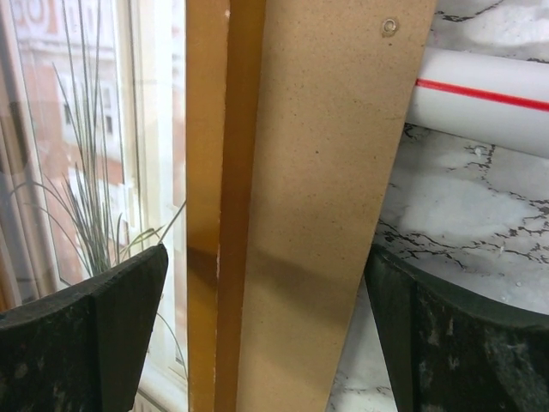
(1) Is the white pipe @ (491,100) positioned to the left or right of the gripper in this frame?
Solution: For the white pipe @ (491,100), it's right.
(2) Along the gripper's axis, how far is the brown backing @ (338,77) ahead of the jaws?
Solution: I'd say 26 mm.
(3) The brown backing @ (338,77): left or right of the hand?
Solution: Right, judging by the image.
